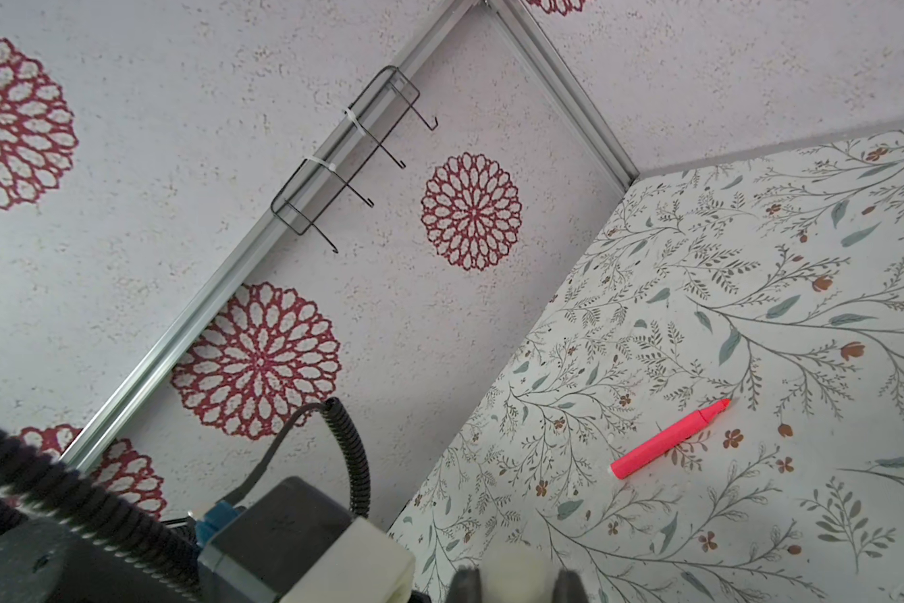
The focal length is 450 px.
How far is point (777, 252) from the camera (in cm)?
44.7
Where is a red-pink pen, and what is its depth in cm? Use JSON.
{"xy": [691, 425], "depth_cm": 38.9}
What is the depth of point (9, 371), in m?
0.523
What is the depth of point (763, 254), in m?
0.456
